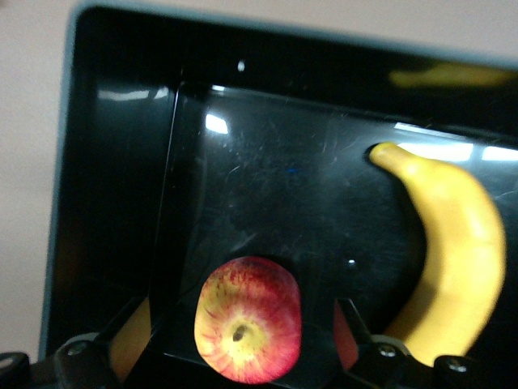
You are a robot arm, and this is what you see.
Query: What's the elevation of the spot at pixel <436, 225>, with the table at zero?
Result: about 35mm
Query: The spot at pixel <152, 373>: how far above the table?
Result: about 20mm
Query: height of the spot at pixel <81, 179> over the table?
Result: about 90mm
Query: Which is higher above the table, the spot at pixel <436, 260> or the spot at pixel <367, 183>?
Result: the spot at pixel <436, 260>
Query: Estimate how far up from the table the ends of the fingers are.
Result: about 78mm
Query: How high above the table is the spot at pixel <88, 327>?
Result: about 75mm
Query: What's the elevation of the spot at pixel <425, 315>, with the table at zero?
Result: about 39mm
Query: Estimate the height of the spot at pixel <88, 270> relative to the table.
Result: about 79mm
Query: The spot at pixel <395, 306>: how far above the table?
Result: about 0mm
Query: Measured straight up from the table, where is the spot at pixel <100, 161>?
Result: about 78mm
